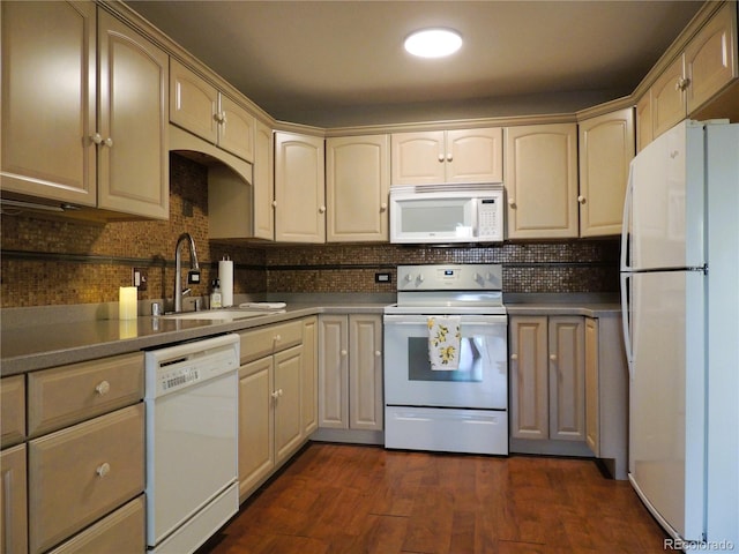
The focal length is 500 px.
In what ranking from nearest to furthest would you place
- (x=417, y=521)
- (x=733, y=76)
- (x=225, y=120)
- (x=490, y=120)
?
(x=733, y=76) < (x=417, y=521) < (x=225, y=120) < (x=490, y=120)

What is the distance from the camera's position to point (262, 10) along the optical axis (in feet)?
7.88

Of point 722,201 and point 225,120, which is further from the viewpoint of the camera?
point 225,120

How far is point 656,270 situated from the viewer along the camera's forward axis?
80.1 inches

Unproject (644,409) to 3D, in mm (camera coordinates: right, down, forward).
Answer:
(1224, 587, 2217)

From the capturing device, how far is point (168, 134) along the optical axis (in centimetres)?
215

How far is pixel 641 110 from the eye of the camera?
9.18ft

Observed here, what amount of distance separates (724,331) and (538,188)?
1.66 m

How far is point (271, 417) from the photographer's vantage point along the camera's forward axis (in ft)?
8.24

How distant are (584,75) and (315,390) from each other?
2.66 metres

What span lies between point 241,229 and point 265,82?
103 cm

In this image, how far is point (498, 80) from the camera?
3250mm

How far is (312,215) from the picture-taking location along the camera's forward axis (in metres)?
3.47

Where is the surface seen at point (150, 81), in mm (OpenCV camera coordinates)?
(-893, -799, 2037)

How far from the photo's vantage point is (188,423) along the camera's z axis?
5.70 feet

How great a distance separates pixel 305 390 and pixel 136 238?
4.23 ft

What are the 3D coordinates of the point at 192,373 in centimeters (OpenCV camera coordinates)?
(-62, 34, 174)

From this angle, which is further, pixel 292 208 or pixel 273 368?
pixel 292 208

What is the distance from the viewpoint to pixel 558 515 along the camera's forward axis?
2.26 metres

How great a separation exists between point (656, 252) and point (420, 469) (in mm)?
1669

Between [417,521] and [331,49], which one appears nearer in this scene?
[417,521]

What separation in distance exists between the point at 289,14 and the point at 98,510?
2226 mm

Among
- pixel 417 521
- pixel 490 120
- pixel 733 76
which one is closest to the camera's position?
pixel 733 76
